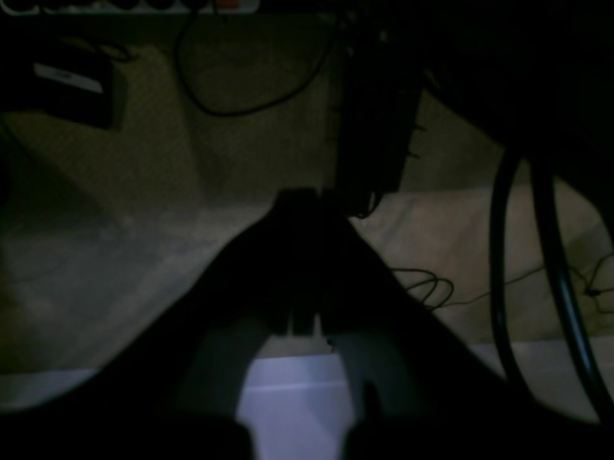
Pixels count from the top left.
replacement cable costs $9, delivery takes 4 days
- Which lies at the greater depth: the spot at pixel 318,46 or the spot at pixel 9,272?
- the spot at pixel 9,272
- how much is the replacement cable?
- $9
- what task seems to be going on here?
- Hard to tell, but the gripper seems to be working around some cables and dark equipment.
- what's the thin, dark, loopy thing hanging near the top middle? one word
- cable
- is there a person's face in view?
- no, none visible
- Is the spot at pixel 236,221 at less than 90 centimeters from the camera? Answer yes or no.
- yes
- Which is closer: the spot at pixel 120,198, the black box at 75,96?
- the black box at 75,96
